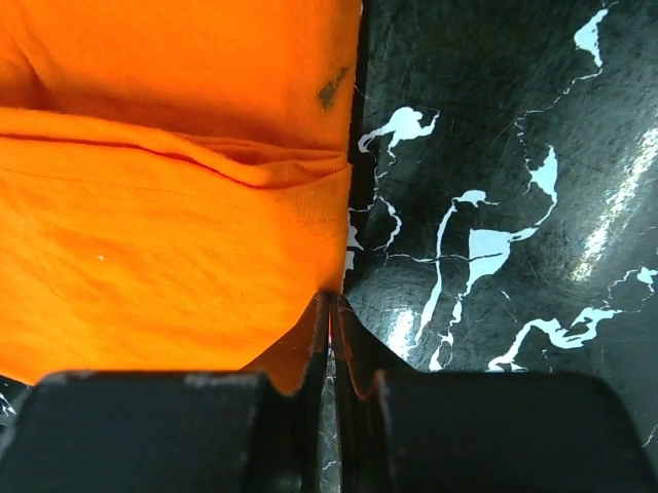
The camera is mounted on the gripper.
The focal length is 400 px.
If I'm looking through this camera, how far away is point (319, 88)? 11.0 centimetres
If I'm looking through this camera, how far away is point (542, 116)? 10.4 centimetres
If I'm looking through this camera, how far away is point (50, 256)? 17.0 centimetres
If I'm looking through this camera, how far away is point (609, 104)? 9.8 centimetres
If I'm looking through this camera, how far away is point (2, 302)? 20.4 centimetres
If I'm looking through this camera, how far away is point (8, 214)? 16.1 centimetres
